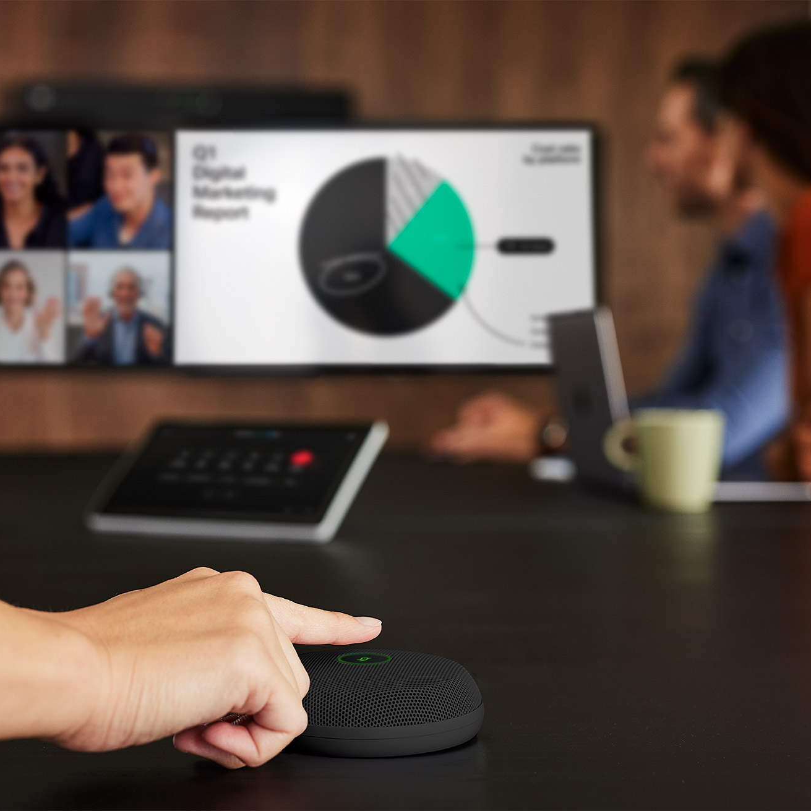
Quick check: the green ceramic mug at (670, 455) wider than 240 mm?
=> Nope
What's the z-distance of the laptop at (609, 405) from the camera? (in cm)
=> Depth: 153 cm.
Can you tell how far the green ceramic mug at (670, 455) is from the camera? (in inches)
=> The camera is 56 in from the green ceramic mug at (670, 455).
